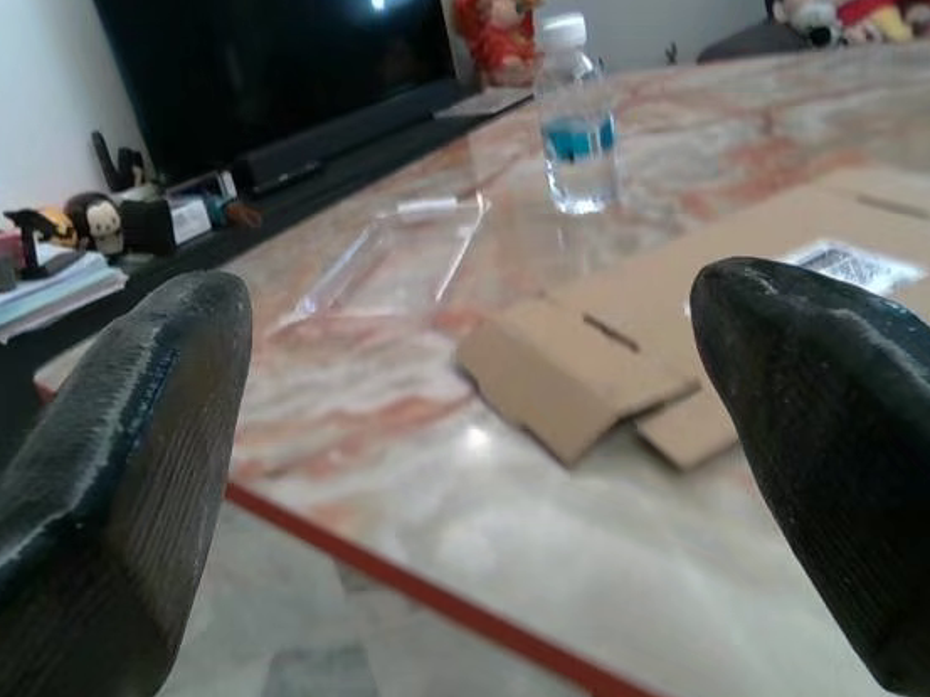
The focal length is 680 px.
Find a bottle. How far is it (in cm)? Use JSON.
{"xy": [572, 93], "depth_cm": 46.0}
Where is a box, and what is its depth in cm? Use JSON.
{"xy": [594, 354], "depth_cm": 30.1}
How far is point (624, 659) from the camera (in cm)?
18.8
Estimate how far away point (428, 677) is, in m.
0.92
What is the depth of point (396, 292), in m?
0.45
